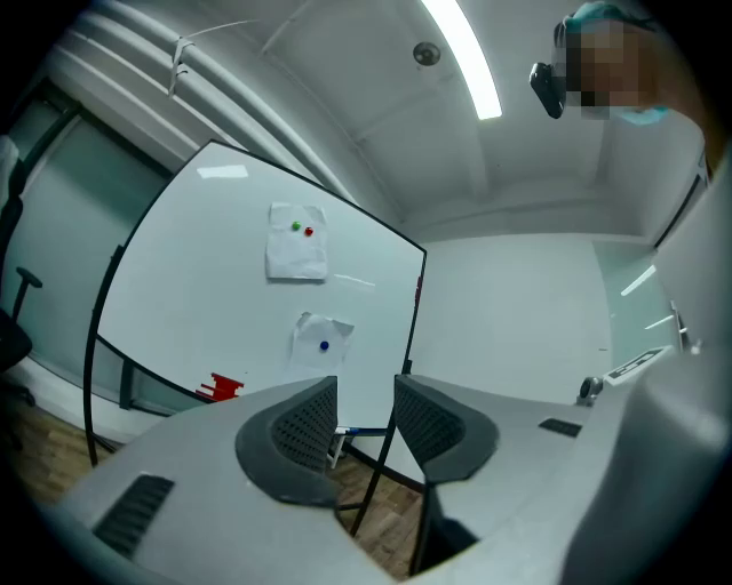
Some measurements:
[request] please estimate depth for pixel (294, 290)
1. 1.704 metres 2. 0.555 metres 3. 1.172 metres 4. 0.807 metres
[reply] 2
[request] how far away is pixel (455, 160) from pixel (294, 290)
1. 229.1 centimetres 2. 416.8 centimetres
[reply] 1
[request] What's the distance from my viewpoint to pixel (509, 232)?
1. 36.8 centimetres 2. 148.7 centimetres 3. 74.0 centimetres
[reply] 2
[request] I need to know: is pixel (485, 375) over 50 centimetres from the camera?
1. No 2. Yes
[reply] 2
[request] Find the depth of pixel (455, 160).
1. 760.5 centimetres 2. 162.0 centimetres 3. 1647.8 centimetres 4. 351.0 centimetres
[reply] 2
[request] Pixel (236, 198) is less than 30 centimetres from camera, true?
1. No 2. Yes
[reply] 1
